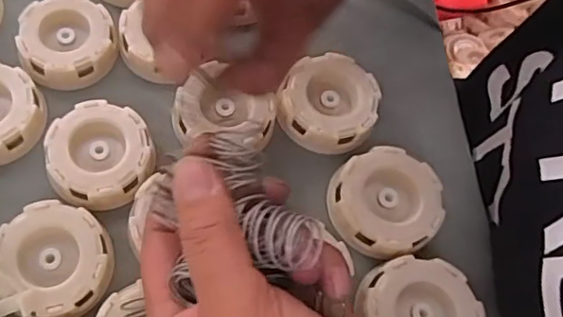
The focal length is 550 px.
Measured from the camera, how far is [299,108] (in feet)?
1.117

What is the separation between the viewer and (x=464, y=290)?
12.24 inches

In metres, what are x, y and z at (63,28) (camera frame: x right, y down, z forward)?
(-0.139, -0.083, 0.332)

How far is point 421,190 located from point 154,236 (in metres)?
0.167

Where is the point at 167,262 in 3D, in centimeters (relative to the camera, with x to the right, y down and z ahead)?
(-4.7, 4.3, 22.3)

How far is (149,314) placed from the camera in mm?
220

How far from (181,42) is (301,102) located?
0.454 ft

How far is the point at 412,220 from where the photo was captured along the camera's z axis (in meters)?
0.321

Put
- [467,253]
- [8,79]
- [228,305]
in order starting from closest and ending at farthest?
[228,305] → [8,79] → [467,253]

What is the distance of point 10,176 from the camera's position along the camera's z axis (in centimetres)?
30.4

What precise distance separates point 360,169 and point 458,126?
92 millimetres

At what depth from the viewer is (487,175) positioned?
0.356 m

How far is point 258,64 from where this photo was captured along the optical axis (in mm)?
248

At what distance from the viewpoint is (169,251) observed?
0.224m

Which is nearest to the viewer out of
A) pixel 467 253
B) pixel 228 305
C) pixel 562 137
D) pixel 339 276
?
pixel 228 305

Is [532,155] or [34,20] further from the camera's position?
[34,20]

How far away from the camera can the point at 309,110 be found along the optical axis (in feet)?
1.118

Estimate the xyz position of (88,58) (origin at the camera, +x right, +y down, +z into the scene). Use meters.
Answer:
(-0.120, -0.062, 0.324)

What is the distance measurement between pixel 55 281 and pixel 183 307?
0.100 metres

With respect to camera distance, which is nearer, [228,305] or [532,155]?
[228,305]

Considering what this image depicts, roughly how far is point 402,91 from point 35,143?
0.789 ft

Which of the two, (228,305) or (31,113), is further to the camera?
(31,113)

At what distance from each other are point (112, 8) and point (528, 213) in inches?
11.09
